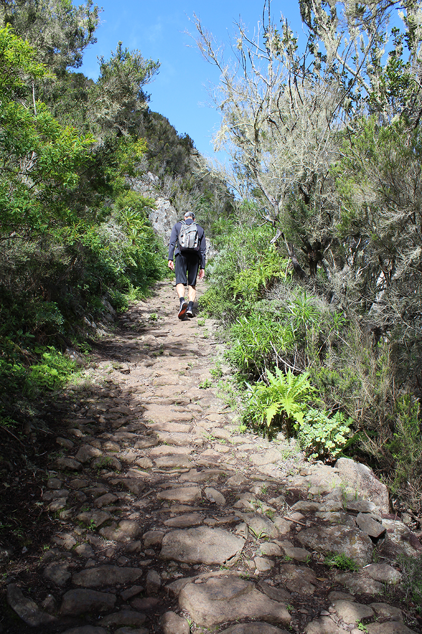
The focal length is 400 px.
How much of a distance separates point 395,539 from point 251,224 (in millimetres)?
7504

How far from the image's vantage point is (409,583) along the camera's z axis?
2.09 meters

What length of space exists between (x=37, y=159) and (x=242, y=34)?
166 inches

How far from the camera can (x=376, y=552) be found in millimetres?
2371

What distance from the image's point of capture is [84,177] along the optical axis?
5.78m

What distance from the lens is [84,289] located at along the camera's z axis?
6105 millimetres

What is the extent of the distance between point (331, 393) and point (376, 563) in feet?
5.37

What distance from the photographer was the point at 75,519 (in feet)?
7.86

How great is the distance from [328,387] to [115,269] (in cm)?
543

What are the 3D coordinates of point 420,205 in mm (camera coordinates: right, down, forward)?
(1832, -970, 3494)

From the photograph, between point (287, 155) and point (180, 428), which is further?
point (287, 155)

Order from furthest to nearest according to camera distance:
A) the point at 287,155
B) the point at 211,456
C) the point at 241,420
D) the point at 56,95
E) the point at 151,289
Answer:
the point at 151,289 → the point at 56,95 → the point at 287,155 → the point at 241,420 → the point at 211,456

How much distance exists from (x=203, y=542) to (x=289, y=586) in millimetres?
502

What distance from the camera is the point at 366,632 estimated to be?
1779 mm

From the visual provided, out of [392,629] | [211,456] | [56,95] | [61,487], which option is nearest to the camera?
[392,629]

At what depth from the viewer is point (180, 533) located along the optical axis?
2.32 metres

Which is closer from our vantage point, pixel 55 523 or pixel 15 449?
pixel 55 523

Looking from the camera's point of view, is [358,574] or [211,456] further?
[211,456]

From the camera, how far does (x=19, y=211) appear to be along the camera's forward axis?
118 inches

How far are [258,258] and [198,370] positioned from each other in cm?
267

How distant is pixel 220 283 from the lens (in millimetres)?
7980

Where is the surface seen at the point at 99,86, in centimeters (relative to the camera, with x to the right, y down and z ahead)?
(-269, -555, 964)

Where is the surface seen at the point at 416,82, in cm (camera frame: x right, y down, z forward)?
(218, -248, 423)
